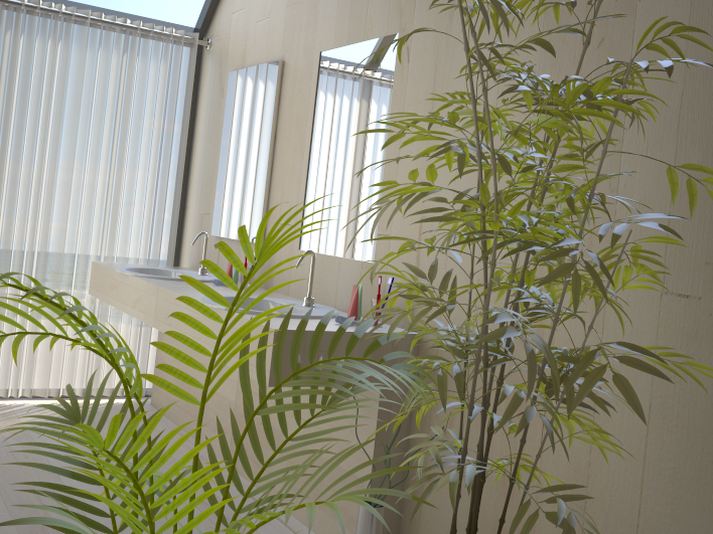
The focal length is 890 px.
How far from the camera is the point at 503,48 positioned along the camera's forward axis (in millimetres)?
2702

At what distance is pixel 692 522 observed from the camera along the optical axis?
199 cm

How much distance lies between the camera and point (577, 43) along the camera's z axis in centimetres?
241

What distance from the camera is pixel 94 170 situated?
16.0 ft

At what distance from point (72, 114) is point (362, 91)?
79.7 inches

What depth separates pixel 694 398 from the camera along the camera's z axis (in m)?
2.00

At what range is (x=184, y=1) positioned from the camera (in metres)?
14.7

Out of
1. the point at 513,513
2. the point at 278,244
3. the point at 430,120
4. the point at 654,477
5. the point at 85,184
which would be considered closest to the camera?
the point at 278,244

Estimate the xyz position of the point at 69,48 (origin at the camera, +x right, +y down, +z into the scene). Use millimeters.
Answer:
(-1505, -1152, 4733)

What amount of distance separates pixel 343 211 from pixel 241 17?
5.54 feet

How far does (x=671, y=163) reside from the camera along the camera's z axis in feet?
6.88

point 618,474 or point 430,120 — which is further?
point 618,474

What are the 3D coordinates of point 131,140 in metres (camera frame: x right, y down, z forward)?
(-1.24, -0.70, 4.99)

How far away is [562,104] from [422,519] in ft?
6.06

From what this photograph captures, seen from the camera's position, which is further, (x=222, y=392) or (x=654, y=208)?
(x=222, y=392)

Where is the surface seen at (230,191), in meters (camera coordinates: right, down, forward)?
(-0.64, -0.39, 4.58)

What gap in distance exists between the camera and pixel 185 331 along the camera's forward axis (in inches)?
136

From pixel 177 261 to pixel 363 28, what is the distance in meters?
2.24

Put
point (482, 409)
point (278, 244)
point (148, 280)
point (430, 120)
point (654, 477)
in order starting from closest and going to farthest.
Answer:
1. point (278, 244)
2. point (430, 120)
3. point (482, 409)
4. point (654, 477)
5. point (148, 280)

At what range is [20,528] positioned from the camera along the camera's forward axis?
10.1 ft

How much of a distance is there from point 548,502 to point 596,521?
64cm

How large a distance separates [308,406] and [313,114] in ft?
8.46

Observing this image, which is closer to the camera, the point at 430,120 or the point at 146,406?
the point at 430,120
